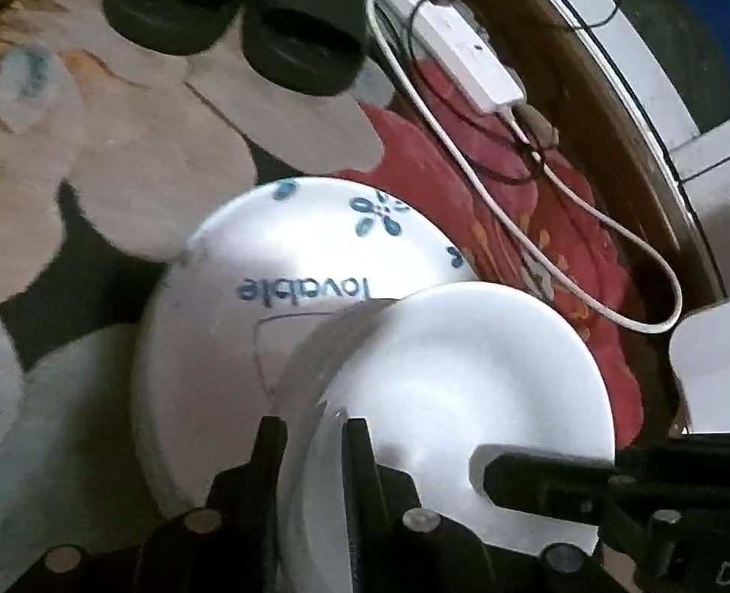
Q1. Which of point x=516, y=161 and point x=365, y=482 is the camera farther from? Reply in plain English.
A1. Point x=516, y=161 is further away.

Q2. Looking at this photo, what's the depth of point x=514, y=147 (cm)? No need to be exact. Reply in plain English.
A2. 45 centimeters.

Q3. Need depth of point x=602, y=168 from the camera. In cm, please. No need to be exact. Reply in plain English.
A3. Close to 54 centimeters.

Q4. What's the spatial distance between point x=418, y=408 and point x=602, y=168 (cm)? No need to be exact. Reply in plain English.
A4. I get 52 centimeters.

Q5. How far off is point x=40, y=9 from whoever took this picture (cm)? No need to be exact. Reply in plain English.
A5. Around 21 centimeters.

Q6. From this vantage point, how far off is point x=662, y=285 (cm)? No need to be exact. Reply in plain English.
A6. 53 centimeters, roughly.

